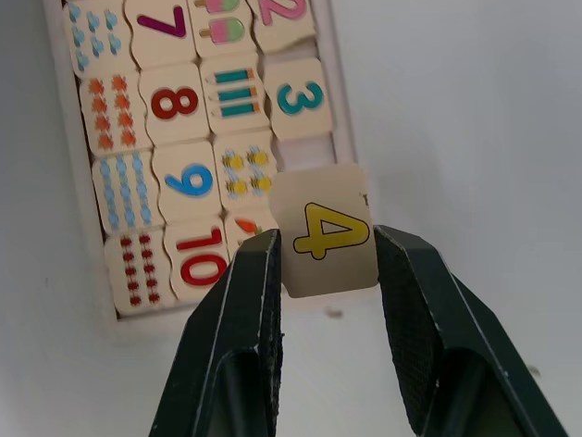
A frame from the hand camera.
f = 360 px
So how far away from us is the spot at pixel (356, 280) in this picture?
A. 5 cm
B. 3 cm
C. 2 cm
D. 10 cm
D. 10 cm
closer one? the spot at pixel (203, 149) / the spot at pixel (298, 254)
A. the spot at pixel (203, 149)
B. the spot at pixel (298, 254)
B. the spot at pixel (298, 254)
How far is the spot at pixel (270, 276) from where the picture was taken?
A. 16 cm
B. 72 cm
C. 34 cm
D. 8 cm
D. 8 cm
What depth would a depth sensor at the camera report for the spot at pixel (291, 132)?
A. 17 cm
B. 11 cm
A. 17 cm
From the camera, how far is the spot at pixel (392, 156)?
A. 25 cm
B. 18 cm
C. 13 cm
B. 18 cm
